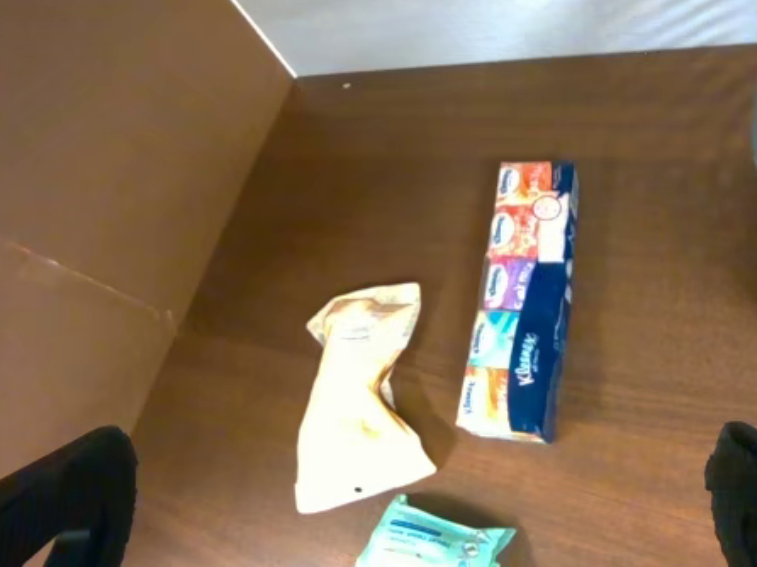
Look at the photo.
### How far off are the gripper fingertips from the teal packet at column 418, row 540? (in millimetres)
About 406 millimeters.

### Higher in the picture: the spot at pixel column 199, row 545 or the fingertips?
The fingertips.

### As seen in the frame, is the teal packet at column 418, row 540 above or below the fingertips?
Below.

